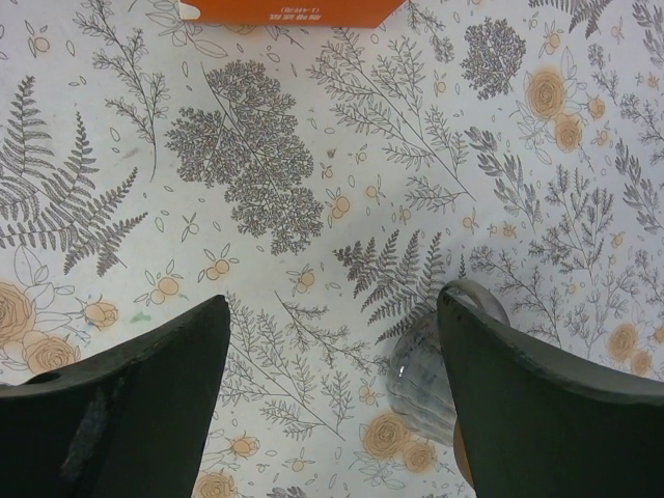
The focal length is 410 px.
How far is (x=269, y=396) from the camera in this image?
0.990 feet

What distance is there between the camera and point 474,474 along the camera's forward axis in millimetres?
111

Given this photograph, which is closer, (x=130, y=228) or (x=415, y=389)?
(x=130, y=228)

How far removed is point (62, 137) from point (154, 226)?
0.072 meters

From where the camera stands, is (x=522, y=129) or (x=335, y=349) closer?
(x=335, y=349)

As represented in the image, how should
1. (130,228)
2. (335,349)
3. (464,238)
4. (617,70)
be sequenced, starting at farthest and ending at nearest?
(617,70)
(464,238)
(335,349)
(130,228)

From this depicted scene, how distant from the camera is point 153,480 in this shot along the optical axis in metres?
0.087

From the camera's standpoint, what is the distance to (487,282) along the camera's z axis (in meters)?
0.347

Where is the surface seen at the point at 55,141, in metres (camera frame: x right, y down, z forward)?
(-0.166, -0.066, 0.237)

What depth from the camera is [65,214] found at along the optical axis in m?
0.245

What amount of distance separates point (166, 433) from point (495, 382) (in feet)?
0.255

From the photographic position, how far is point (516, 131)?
33.4 centimetres

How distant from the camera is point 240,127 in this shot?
268 mm

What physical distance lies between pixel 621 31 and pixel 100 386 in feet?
1.513

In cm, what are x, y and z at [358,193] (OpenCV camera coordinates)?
(1.6, -4.4, 30.0)

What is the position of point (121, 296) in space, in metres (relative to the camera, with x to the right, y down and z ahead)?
(-0.138, 0.028, 0.261)

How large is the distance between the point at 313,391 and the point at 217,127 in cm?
20.4

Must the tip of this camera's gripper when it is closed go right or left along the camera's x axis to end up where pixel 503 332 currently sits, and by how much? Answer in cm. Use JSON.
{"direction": "right", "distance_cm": 4.4}

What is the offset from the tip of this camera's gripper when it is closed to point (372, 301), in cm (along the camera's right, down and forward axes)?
(3.0, 1.8, 16.7)

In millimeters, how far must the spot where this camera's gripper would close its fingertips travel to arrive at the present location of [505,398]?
73

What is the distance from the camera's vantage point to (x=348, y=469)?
1.090ft

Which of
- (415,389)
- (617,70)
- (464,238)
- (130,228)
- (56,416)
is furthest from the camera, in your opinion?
(617,70)

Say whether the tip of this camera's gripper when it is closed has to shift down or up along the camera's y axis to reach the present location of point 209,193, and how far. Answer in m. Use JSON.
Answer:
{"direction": "up", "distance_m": 0.059}

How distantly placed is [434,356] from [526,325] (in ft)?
0.431

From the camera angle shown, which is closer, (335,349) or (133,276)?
(133,276)

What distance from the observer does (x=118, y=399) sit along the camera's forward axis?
74mm

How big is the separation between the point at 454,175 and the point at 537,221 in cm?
9.5
